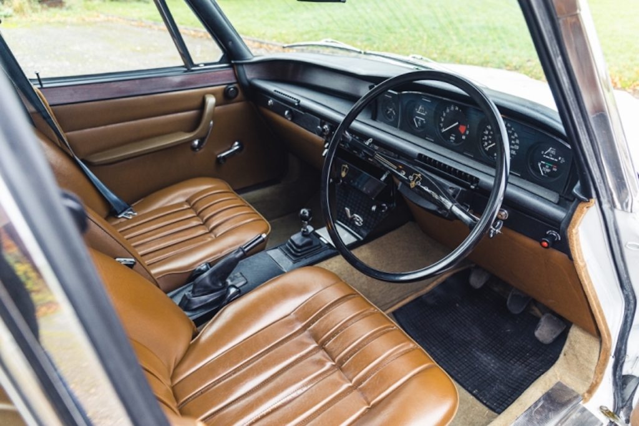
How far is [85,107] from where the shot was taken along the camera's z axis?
2.03 meters

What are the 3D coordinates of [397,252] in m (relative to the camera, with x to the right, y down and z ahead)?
(0.35, 0.18, 2.04)

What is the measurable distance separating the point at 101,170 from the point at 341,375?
5.09 feet

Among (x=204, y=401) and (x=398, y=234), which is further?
(x=398, y=234)

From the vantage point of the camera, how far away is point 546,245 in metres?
1.23

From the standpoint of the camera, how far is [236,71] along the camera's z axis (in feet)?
7.93

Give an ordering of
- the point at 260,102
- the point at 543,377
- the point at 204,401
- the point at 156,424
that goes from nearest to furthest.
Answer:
the point at 156,424, the point at 204,401, the point at 543,377, the point at 260,102

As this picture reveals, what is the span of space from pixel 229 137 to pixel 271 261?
38.7 inches

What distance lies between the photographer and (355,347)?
46.5 inches

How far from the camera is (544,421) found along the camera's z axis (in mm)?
1322

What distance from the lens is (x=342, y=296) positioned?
4.33 ft

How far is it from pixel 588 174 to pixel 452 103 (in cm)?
54

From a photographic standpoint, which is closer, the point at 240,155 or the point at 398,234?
the point at 398,234

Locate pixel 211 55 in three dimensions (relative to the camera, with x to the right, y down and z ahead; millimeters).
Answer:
(-570, -831, 2389)

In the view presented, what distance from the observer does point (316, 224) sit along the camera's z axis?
8.27ft

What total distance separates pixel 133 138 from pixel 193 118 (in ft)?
1.03

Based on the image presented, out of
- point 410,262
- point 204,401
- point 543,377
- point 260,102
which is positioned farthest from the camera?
point 260,102

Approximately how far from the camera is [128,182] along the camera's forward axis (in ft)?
7.16

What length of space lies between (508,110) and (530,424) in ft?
2.99

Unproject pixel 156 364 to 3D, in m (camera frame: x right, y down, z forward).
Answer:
(-0.37, 0.35, 1.04)

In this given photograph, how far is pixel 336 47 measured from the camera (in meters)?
2.17

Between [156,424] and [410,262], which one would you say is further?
[410,262]

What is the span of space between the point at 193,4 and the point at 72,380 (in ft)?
7.06
